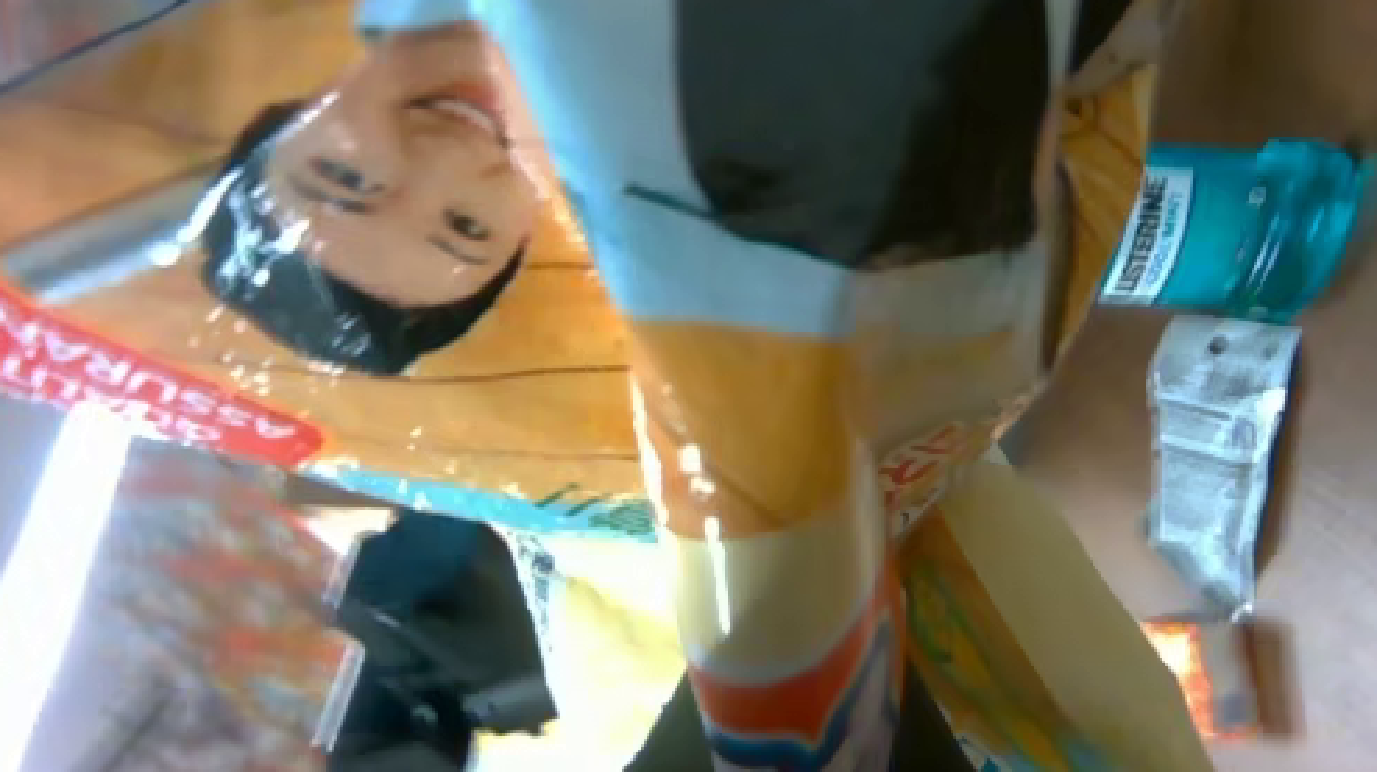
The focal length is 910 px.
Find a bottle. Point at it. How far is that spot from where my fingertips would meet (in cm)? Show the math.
Where the fingertips would meet: pixel (801, 627), depth ≈ 9.5 cm
Bottle: pixel (1241, 224), depth ≈ 36.2 cm
Forward = object depth - fingertip depth = 36.2 - 9.5 = 26.7 cm
Right of the fingertips ≈ 17.6 cm
Down from the fingertips ≈ -6.3 cm
Straight-line distance = √(forward² + right² + down²) = √(26.7² + 17.6² + (-6.3)²) = 32.6 cm
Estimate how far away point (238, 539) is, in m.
2.887
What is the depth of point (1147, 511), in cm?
52.8
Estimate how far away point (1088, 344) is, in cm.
61.6
